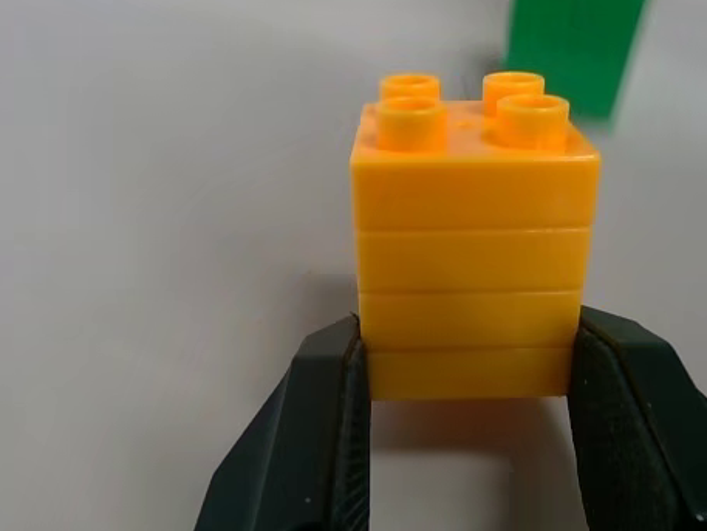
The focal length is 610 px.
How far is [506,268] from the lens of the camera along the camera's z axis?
84 mm

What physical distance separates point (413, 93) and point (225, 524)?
0.065 metres

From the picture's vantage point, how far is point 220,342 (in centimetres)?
11.0

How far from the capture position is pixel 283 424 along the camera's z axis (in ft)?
0.230

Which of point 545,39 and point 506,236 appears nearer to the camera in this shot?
point 506,236

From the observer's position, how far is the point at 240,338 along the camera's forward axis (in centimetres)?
11.0

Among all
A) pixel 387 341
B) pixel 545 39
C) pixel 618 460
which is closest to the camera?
pixel 618 460

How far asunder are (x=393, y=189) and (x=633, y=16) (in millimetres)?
94

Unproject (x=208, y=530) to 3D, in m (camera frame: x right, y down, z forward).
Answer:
(-0.015, 0.027, 0.062)

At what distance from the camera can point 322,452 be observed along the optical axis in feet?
0.216

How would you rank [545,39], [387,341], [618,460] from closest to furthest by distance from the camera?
[618,460] → [387,341] → [545,39]

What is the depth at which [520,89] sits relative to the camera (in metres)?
0.091

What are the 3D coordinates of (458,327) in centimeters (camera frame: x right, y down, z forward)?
(1.6, 0.9, 8.9)

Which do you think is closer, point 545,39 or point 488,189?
point 488,189

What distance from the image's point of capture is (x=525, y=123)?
8.1 cm

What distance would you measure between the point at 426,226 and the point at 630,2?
0.306 feet

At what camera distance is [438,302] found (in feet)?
0.286

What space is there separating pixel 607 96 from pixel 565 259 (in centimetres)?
8.7

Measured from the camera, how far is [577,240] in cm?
8.2

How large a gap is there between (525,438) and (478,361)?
0.014m

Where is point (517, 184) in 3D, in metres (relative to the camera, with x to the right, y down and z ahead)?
(0.022, -0.011, 0.080)

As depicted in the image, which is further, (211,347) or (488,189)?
(211,347)

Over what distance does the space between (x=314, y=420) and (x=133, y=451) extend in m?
0.044
